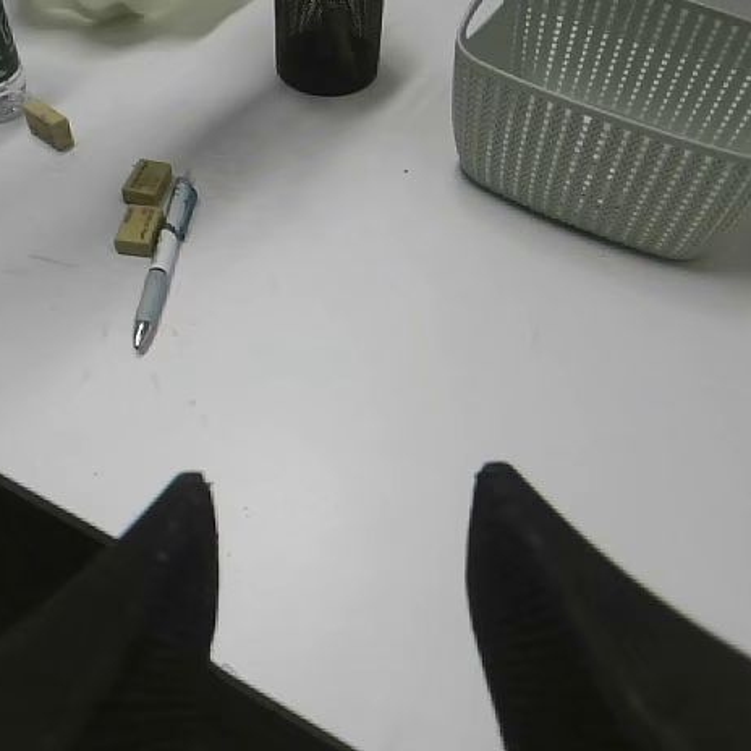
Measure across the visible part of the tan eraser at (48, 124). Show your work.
Real size ≈ 3.7 cm
Edge pixels: (25, 109), (73, 141)
Apparent size = √((73 − 25)² + (141 − 109)²) = 58 px
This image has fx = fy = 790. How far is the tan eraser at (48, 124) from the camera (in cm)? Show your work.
Depth = focal length × real size / apparent size = 790 × 3.7 / 58 = 50.4 cm
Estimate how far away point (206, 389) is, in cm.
41.1
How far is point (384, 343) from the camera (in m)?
0.436
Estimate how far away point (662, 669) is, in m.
0.070
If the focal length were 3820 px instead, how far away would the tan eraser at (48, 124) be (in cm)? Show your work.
Depth = focal length × real size / apparent size = 3820 × 3.7 / 58 = 243.7 cm
